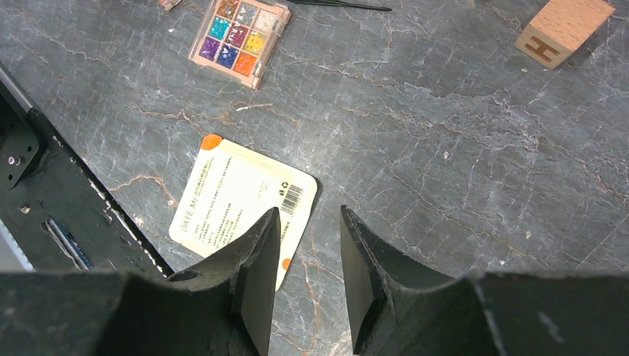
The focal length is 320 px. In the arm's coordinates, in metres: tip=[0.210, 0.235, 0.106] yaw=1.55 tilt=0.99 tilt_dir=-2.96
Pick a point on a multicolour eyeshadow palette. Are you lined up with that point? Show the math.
Multicolour eyeshadow palette: at (243, 24)
Spot straight below the gripper: (348, 210)
Gap right in the image ≈ -0.086 m
Gap up in the image ≈ 0.156 m
Image right, in the arm's axes = (cos(yaw), sin(yaw)) = (cos(1.55), sin(1.55)) = (0.021, 1.000)
Image up, in the arm's axes = (-sin(yaw), cos(yaw)) = (-1.000, 0.021)
Move = gap right * image right + gap up * image up = -0.086 * (0.021, 1.000) + 0.156 * (-1.000, 0.021) = (-0.158, -0.083) m
Goal = tip + move = (0.210, 0.235) + (-0.158, -0.083) = (0.052, 0.152) m
Distance to move = sqrt((-0.158)^2 + (-0.083)^2) = 0.178 m
Lined up (within 0.02 m)? 0.178 >= 0.02, so no
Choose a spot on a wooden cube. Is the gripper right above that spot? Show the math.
Wooden cube: at (569, 18)
Spot straight below the gripper: (348, 210)
Gap right in the image ≈ 0.134 m
Gap up in the image ≈ 0.111 m
Image right, in the arm's axes = (cos(yaw), sin(yaw)) = (cos(1.55), sin(1.55)) = (0.021, 1.000)
Image up, in the arm's axes = (-sin(yaw), cos(yaw)) = (-1.000, 0.021)
Move = gap right * image right + gap up * image up = 0.134 * (0.021, 1.000) + 0.111 * (-1.000, 0.021) = (-0.108, 0.136) m
Goal = tip + move = (0.210, 0.235) + (-0.108, 0.136) = (0.102, 0.371) m
Distance to move = sqrt((-0.108)^2 + 0.136^2) = 0.174 m
Lined up (within 0.02 m)? 0.174 >= 0.02, so no
